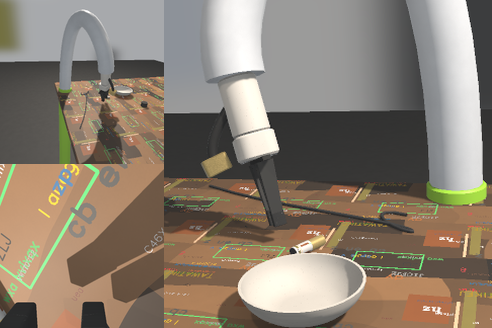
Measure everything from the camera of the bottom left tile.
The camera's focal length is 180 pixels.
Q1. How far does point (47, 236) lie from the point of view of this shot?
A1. Around 10.5 cm.

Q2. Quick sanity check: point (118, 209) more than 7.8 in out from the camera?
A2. no

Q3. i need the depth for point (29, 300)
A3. Around 12.4 cm.

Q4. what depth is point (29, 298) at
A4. Its depth is about 12.4 cm.

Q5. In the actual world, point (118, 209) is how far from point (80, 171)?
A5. It's about 2.6 cm.

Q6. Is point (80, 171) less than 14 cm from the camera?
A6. yes

